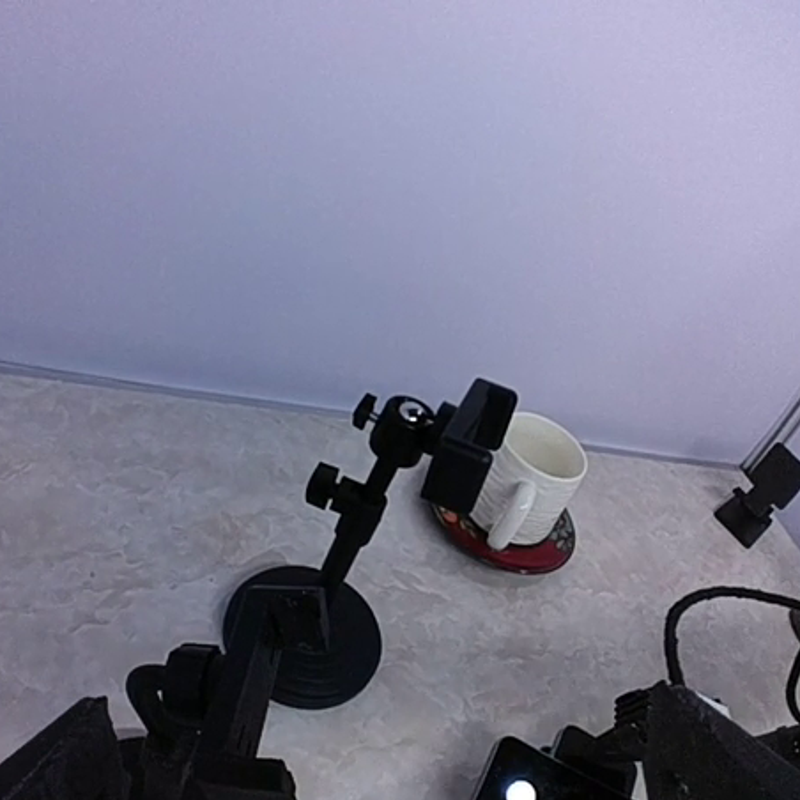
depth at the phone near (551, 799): 13.2 in
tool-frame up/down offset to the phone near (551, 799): down by 10.7 in
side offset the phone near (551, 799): right by 4.3 in
